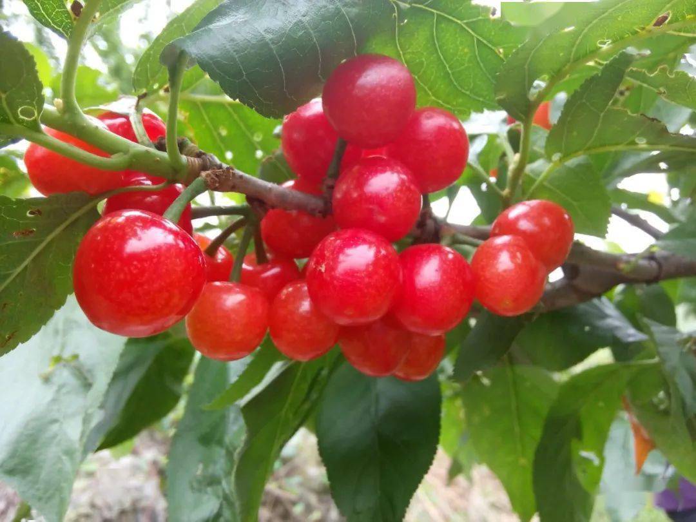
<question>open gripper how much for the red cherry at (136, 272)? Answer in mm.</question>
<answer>21 mm</answer>
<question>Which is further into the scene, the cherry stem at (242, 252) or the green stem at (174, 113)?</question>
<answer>the cherry stem</answer>
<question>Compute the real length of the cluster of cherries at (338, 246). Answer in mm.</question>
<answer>91 mm</answer>
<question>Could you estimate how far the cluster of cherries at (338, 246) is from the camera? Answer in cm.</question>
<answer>14.9 cm</answer>
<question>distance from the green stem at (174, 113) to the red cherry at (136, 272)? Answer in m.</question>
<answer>0.029 m</answer>
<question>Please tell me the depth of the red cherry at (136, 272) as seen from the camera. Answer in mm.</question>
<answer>138 mm</answer>
